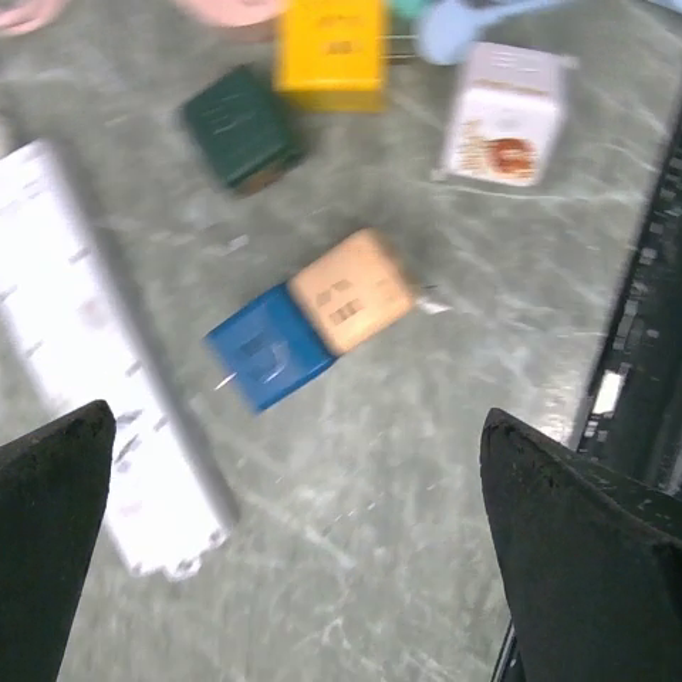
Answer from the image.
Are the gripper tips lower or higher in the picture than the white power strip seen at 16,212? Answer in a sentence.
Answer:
The gripper tips are lower in the picture.
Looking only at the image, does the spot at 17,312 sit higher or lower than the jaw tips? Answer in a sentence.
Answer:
The spot at 17,312 is higher in the image.
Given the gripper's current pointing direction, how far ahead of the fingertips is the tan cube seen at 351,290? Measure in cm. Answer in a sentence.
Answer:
The forward offset of the tan cube seen at 351,290 from the gripper's fingertips along the gripper's axis is 17.4 cm.
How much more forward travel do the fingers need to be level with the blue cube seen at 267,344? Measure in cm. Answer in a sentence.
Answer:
Along the gripper's pointing direction, the blue cube seen at 267,344 lies ahead of the fingertips by 15.2 cm.
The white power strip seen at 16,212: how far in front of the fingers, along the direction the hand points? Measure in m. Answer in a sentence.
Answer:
The white power strip seen at 16,212 lies ahead of the gripper tips, along the gripper axis, by 0.247 m.
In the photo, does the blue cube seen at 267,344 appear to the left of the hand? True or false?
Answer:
True.
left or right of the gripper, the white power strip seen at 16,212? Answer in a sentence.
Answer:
Relative to my fingers, the white power strip seen at 16,212 is on my left.
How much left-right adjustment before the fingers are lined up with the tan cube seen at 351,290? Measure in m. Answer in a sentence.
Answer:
The lateral shift required before the jaws line up with the tan cube seen at 351,290 is 0.022 m right.
